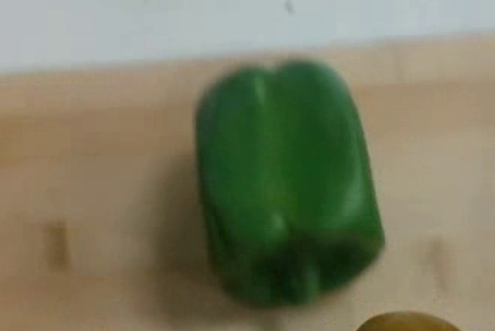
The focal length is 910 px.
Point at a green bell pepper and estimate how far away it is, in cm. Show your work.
Location: (293, 224)
Endpoints: (262, 68), (307, 301)
Apparent size = sqrt((307 - 262)**2 + (301 - 68)**2) = 237 px
Physical size ~ 8.6 cm
Distance = focal length * physical size / apparent size = 910 * 8.6 / 237 = 33.0 cm
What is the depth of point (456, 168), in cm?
37.6
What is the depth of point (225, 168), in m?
0.31
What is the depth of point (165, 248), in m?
0.37
